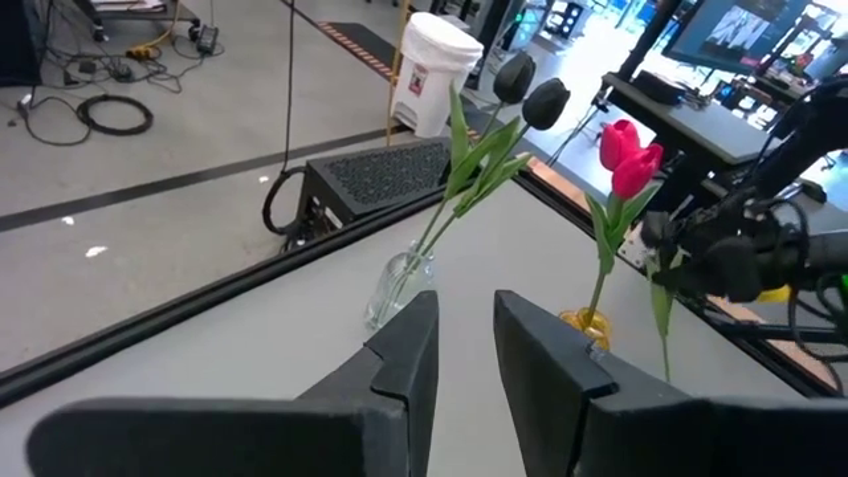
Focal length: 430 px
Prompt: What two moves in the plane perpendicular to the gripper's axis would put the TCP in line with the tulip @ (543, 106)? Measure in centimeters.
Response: It's 9.0 cm to the right and 4.0 cm up in the gripper's frame.

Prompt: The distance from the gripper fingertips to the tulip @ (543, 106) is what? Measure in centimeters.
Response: 30.9 cm from the fingertips.

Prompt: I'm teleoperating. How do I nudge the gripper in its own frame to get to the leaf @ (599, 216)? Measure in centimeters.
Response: In the end effector's own frame, reaching the leaf @ (599, 216) takes a move of 15.1 cm to the right, 5.9 cm down and 29.3 cm forward.

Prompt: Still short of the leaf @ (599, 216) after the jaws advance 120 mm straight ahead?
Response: Yes.

